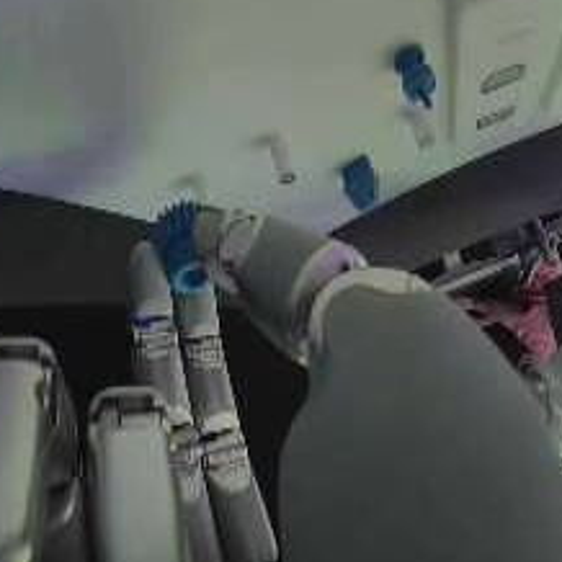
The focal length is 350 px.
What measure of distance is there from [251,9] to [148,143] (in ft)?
0.203

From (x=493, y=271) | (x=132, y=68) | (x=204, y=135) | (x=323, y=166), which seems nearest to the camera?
(x=132, y=68)

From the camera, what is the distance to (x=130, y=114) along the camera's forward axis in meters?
0.120

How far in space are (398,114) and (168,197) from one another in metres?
0.125

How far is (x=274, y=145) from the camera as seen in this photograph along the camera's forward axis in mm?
172

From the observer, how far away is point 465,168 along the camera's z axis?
0.877 feet

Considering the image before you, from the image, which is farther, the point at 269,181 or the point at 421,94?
the point at 269,181

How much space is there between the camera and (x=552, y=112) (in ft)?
0.632

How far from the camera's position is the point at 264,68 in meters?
0.126

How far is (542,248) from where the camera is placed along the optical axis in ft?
3.553

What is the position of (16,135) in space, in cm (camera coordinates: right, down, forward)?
(-9.1, -4.5, 10.0)

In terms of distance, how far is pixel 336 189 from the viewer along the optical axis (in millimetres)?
240

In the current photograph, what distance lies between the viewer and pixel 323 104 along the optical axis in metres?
0.155

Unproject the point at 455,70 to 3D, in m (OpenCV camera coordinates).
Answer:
(0.079, -0.081, 0.143)

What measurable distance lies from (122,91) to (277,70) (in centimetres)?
5.7

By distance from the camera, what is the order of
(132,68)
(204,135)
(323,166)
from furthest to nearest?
1. (323,166)
2. (204,135)
3. (132,68)

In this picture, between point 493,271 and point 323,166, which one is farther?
point 493,271

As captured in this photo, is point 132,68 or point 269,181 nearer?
point 132,68

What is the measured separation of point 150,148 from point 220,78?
39 millimetres

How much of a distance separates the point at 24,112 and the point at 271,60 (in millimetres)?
87

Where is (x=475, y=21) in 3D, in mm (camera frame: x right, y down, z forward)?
(74, -86, 115)

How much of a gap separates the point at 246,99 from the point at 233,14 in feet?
0.124

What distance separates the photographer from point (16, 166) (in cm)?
11.1
